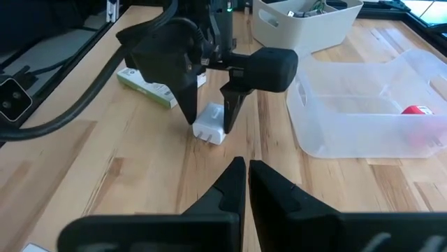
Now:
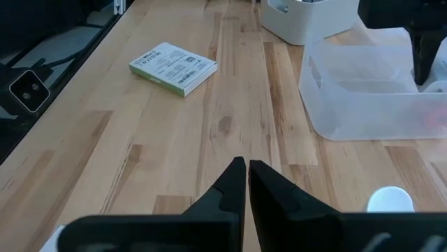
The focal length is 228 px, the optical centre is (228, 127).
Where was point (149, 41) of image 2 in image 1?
hidden
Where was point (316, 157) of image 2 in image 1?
[300, 174]
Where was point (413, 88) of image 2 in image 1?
[399, 105]
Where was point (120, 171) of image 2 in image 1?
[99, 185]
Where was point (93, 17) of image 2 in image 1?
[89, 21]
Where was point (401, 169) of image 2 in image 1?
[385, 188]
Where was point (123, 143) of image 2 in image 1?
[105, 155]
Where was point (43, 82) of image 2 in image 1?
[26, 90]
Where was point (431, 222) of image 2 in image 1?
on the gripper
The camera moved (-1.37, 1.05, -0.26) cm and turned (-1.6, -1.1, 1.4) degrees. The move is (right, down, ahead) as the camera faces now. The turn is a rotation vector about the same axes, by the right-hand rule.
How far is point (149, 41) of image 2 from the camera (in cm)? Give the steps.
Match in image 1: hidden, so can't triangulate
Estimated depth: about 44.4 cm
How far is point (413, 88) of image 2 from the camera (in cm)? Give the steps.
Match in image 1: (399, 105)
Lens distortion: small
With the camera's turn undone = (399, 105) rotated by (1.6, 1.1, -1.4) degrees = (406, 94)
Shift in x = 406 - 413 = -7 px, too small to triangulate
Estimated depth: about 35.3 cm
